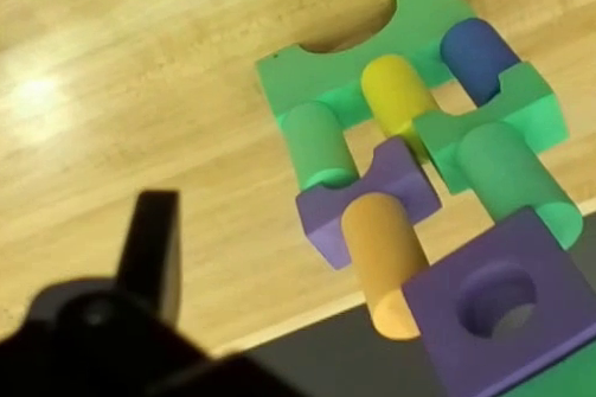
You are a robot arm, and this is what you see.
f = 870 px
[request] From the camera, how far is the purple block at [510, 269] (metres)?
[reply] Close to 0.39 metres.
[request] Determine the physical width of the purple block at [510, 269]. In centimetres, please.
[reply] 7 centimetres wide.
